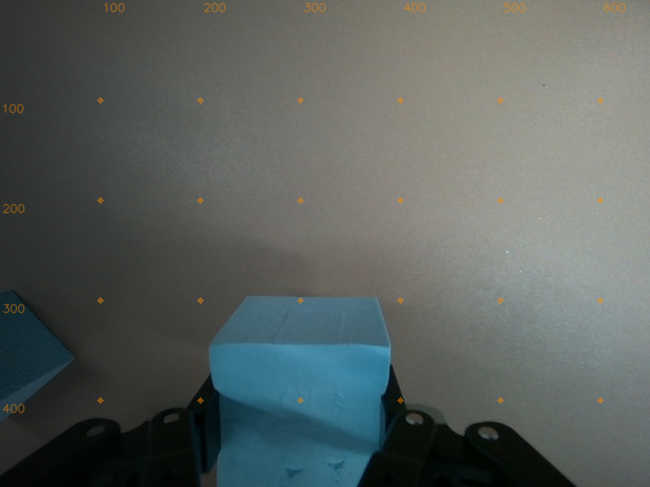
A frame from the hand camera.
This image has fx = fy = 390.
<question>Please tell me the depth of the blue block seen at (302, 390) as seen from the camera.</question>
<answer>It's roughly 13.1 cm from the lens.</answer>
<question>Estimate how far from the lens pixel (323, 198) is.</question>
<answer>That's 24.1 cm.</answer>
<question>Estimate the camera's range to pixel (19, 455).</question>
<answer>Roughly 25.5 cm.</answer>
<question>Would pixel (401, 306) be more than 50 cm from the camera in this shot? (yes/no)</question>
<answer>No</answer>
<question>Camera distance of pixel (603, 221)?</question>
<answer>Somewhere near 24.5 cm.</answer>
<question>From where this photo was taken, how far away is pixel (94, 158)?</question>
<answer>Around 23.8 cm.</answer>
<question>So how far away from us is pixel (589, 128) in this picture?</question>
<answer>The camera is 23.9 cm from pixel (589, 128).</answer>
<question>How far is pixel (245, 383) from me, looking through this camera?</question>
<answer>I'd say 13.1 cm.</answer>
